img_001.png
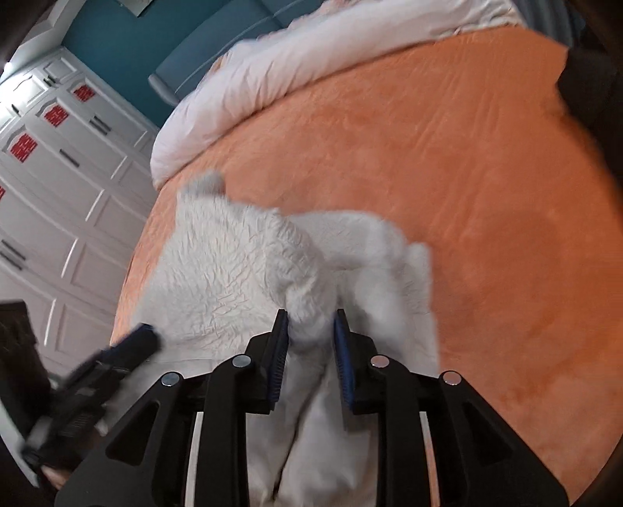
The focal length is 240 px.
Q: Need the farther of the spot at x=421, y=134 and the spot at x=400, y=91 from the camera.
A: the spot at x=400, y=91
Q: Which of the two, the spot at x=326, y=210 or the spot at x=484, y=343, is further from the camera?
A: the spot at x=326, y=210
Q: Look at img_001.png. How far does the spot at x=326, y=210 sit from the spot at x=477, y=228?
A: 7.2 inches
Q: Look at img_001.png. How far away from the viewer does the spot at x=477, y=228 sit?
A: 7.2 inches
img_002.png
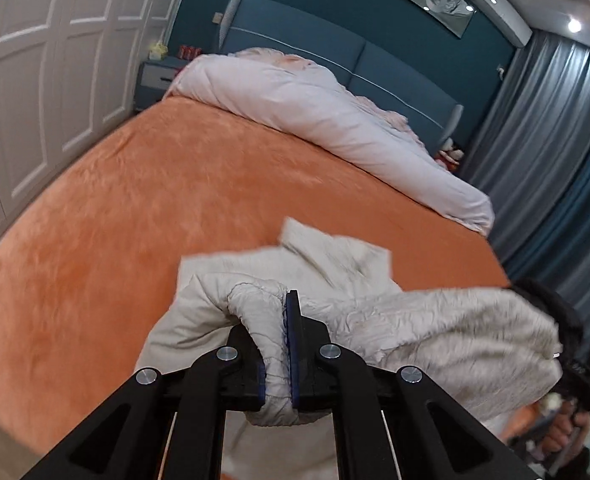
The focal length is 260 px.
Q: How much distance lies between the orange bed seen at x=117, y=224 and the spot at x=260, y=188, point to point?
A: 13.5 inches
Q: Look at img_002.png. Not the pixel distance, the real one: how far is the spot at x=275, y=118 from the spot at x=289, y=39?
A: 38.6 inches
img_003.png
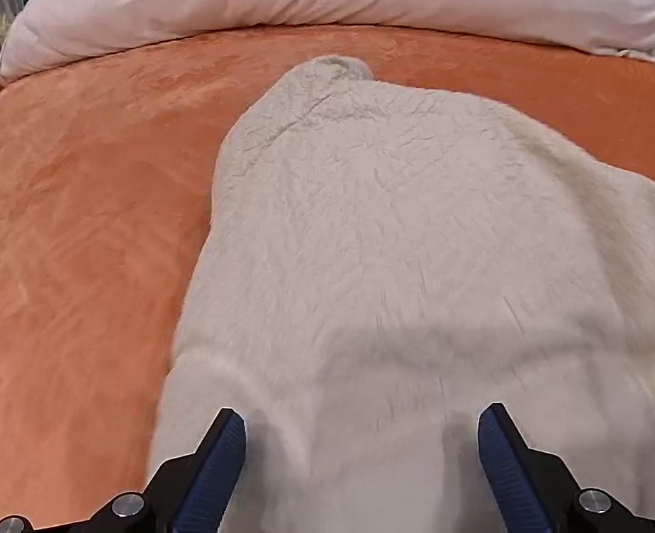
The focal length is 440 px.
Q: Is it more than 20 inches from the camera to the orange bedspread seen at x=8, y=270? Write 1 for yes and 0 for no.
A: 0
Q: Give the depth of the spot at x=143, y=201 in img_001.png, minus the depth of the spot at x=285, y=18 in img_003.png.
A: 29.2 inches
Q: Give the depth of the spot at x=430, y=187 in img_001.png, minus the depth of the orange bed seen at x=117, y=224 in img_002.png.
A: -5.2 inches
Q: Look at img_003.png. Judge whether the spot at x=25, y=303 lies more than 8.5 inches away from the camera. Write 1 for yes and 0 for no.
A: 1
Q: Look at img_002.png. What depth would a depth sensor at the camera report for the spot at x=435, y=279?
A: 26.6 inches
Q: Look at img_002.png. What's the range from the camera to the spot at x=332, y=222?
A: 25.3 inches
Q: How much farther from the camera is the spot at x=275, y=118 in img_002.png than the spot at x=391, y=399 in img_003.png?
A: 31.0 inches
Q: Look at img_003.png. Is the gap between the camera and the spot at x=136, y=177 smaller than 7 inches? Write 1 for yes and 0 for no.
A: 0
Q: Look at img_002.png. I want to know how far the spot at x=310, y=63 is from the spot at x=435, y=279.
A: 53.2 inches
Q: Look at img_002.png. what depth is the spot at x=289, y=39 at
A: 53.4 inches
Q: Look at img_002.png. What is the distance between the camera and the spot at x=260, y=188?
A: 24.2 inches
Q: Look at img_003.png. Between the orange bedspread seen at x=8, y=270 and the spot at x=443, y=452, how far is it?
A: 15.7 inches
